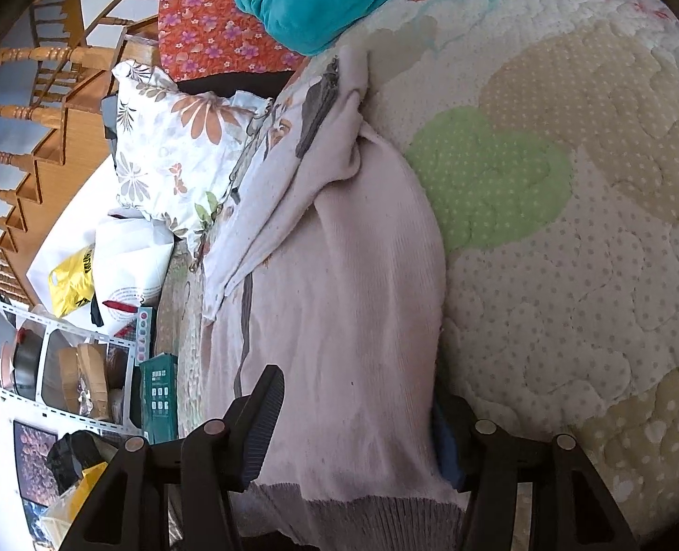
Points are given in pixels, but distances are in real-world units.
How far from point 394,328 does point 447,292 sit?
2.6cm

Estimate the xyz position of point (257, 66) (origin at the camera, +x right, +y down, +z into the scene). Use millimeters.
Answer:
(-167, -425, 450)

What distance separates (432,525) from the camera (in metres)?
0.082

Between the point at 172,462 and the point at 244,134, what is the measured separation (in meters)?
0.563

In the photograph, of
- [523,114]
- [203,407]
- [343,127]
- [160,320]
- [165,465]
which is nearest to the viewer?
[165,465]

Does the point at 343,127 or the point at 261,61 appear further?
the point at 261,61

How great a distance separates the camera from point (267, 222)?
26.6 cm

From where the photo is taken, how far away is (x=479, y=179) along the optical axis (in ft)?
0.361

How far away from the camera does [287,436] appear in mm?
171

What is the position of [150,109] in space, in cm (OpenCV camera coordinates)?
(-38.5, -34.8, 42.1)

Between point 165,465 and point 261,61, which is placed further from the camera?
point 261,61

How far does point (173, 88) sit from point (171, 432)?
81.2cm

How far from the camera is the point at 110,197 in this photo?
2.503ft

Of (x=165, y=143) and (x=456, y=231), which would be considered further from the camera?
(x=165, y=143)

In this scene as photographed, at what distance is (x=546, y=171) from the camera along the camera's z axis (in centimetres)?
8.4

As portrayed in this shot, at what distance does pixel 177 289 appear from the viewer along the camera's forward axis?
842 mm

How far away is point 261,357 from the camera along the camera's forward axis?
22.6cm

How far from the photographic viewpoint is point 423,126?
14.8cm

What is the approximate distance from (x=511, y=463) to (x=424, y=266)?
0.084 meters

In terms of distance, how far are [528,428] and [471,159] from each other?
0.114 m

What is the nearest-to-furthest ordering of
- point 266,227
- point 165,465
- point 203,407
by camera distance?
1. point 165,465
2. point 266,227
3. point 203,407

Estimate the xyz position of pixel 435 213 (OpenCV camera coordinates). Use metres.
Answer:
(0.044, -0.029, 0.126)

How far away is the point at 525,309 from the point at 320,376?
11.4cm
